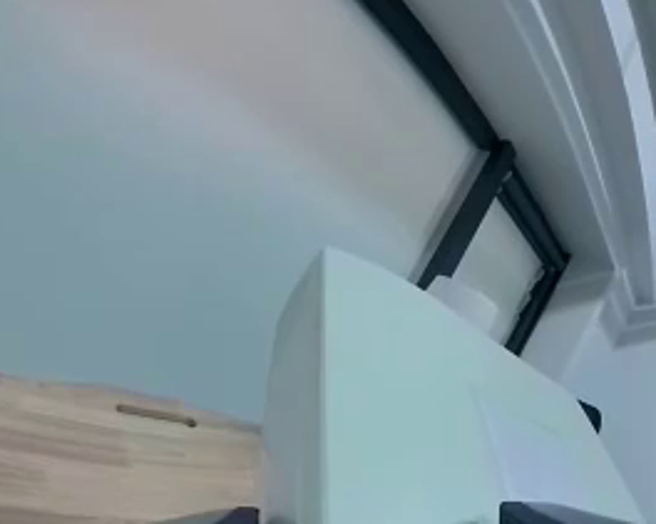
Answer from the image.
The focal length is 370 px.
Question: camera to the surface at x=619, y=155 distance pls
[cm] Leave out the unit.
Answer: 118.6

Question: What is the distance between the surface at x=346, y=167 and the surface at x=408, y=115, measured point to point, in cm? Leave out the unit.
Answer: 27.1

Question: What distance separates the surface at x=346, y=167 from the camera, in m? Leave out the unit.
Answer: 1.047

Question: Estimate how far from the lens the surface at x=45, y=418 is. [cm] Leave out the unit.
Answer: 36.2

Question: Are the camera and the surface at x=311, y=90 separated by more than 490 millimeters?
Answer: yes

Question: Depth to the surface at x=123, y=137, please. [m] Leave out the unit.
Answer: 0.746

